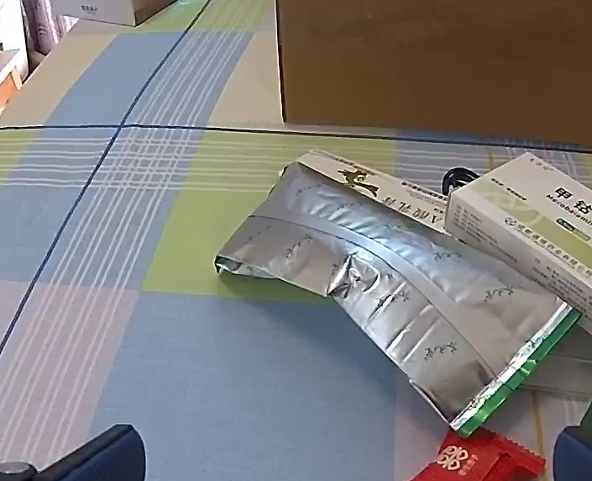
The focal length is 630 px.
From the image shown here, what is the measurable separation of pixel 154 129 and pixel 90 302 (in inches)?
7.02

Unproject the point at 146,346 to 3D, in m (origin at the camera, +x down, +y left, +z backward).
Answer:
(0.055, 0.080, -0.324)

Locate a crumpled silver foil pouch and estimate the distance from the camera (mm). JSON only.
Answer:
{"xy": [380, 282], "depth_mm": 276}

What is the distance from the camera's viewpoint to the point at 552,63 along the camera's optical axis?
399 mm

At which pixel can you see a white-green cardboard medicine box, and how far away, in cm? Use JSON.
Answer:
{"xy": [569, 249], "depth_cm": 28.5}

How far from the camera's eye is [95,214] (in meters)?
0.408

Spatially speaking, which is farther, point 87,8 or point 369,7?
point 87,8

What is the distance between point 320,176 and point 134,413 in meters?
0.167

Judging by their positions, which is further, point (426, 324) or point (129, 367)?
point (129, 367)

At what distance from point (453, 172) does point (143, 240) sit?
203 mm

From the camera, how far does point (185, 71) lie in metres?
0.545

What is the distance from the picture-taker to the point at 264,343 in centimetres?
32.2

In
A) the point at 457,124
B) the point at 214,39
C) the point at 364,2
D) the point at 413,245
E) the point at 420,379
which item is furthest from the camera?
the point at 214,39

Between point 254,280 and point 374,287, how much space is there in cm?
9.9

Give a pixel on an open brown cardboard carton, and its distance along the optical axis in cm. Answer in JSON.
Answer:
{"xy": [498, 30], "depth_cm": 38.9}

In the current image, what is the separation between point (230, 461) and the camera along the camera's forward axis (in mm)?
272

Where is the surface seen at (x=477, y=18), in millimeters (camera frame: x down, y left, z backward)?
(-149, -117, -386)

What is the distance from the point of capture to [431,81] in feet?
1.404

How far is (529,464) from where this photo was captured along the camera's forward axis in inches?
9.92

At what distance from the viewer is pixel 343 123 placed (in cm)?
46.6
